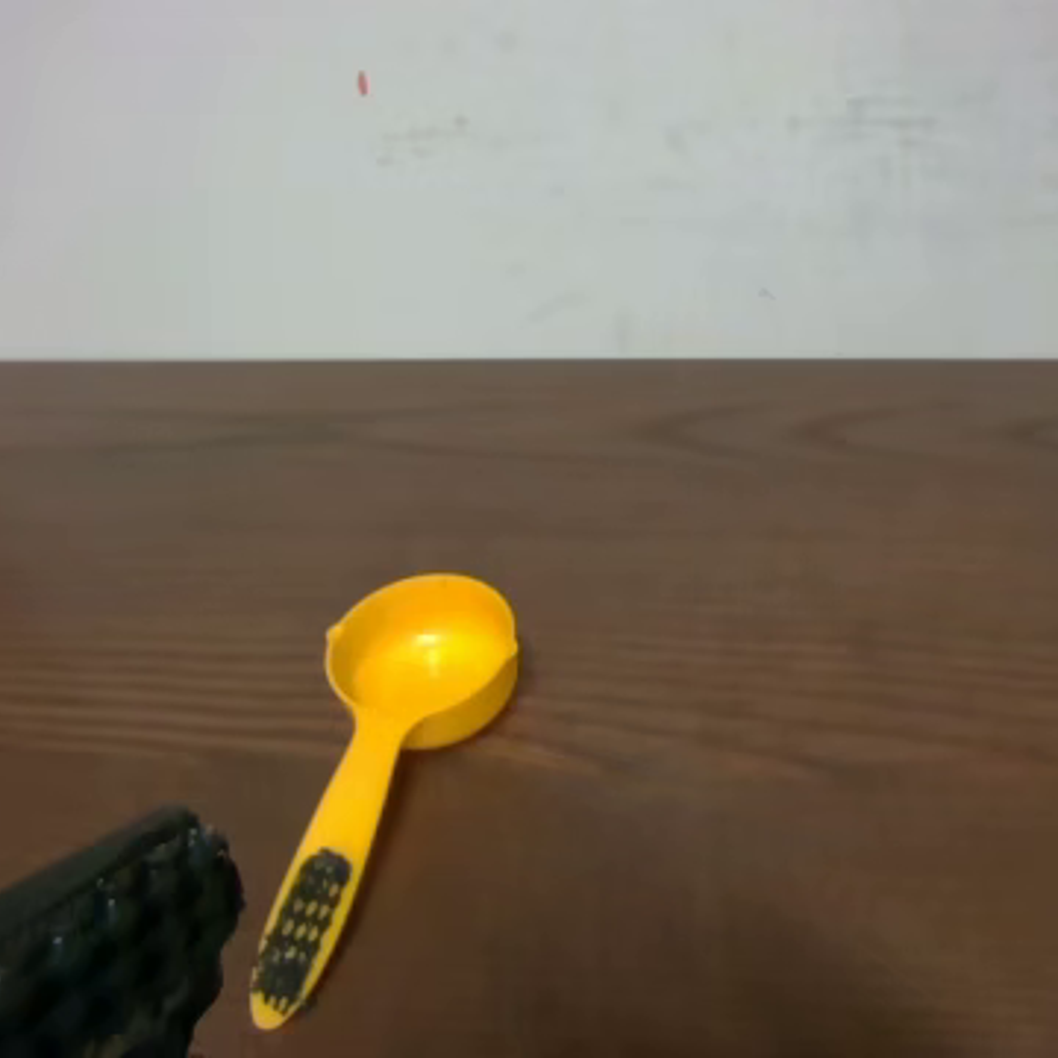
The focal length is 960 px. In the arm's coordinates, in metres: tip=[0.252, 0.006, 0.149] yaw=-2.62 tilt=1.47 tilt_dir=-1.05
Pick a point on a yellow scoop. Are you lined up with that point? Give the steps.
Yellow scoop: at (418, 648)
Going straight down, the gripper lands: below the image
Error right in the image ~ -0.092 m
Error up in the image ~ 0.211 m
Image right, in the arm's axes = (cos(yaw), sin(yaw)) = (cos(-2.62), sin(-2.62)) = (-0.867, -0.498)
Image up, in the arm's axes = (-sin(yaw), cos(yaw)) = (0.498, -0.867)
Move = error right * image right + error up * image up = -0.092 * (-0.867, -0.498) + 0.211 * (0.498, -0.867) = (0.185, -0.137) m
New position = tip + move = (0.252, 0.006) + (0.185, -0.137) = (0.437, -0.131) m
Length of the move = sqrt(0.185**2 + (-0.137)**2) = 0.230 m
Lined up (within 0.02 m)? 0.230 >= 0.02, so no
